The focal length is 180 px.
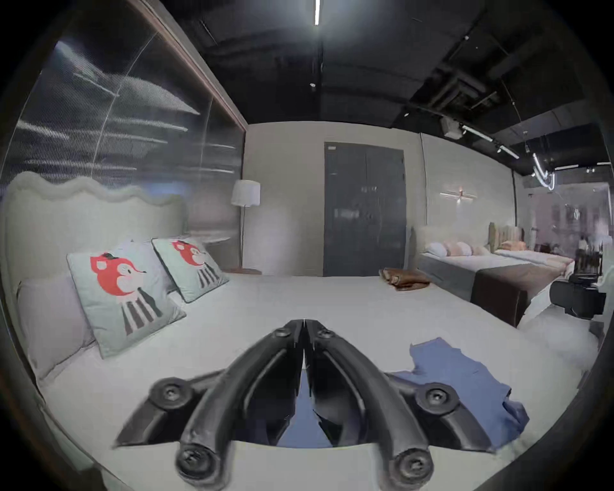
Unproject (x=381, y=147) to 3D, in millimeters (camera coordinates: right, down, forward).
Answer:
(1293, -1710, 2730)

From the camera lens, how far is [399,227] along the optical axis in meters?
2.880

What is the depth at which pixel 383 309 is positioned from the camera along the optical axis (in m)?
0.756

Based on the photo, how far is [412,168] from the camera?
108.28 inches

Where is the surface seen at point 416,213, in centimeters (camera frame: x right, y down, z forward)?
(193.2, -56.3, 284.0)

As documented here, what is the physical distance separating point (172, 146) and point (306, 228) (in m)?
2.188

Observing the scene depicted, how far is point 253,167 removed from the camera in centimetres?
281.6

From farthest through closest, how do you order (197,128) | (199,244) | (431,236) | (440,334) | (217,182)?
(431,236) → (217,182) → (197,128) → (199,244) → (440,334)

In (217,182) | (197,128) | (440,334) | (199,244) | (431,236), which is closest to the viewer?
(440,334)

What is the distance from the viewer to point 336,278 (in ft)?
4.203

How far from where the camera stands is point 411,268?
283.8cm

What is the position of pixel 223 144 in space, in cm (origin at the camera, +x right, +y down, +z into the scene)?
(-115.7, -140.0, 209.2)

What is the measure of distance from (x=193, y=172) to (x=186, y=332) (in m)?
1.631

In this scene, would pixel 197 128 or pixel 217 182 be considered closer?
pixel 197 128

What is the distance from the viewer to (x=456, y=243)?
2.401 metres

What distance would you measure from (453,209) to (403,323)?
135.45 inches

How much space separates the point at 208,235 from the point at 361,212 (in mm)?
2287

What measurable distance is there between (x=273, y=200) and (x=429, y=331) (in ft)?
9.003

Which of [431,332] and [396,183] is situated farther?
[396,183]

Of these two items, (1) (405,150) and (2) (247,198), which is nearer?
(2) (247,198)

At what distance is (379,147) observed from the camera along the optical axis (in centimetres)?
273.1

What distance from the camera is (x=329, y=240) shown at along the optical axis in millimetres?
2923

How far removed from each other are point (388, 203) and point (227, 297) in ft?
9.291
